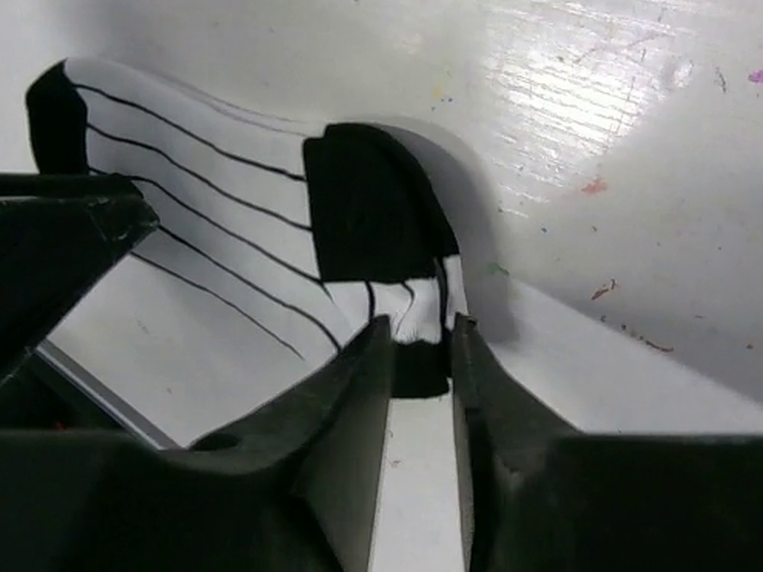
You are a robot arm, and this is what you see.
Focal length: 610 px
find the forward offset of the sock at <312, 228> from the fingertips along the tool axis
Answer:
~1.9 inches
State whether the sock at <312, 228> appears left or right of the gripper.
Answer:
left
